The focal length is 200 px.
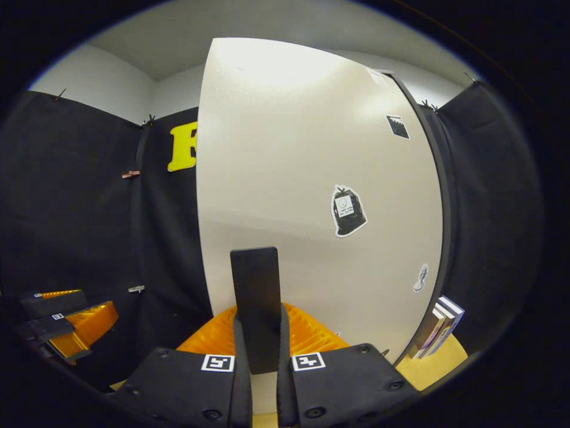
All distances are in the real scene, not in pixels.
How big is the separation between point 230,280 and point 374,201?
13.1 cm

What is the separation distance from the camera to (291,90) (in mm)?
143

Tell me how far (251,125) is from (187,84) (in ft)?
3.651

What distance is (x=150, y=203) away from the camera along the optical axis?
0.699 metres

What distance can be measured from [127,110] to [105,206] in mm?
692

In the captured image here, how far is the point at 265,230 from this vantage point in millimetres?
136

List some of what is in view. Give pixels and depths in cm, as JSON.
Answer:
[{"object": "dark door handle", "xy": [256, 297], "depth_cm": 11.1}]

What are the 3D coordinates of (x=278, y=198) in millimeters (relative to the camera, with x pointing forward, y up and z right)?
(138, 13, -4)

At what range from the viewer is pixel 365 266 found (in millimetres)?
139

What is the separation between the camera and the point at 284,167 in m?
0.140

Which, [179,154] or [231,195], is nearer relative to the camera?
[231,195]

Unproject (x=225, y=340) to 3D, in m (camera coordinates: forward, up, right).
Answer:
(0.080, -0.081, -0.030)

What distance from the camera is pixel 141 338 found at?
604 mm

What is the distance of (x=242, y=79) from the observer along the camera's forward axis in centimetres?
14.3

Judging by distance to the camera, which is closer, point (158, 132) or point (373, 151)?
point (373, 151)

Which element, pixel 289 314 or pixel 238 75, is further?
pixel 238 75

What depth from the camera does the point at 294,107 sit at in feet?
0.467

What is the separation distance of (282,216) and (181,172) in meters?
0.759
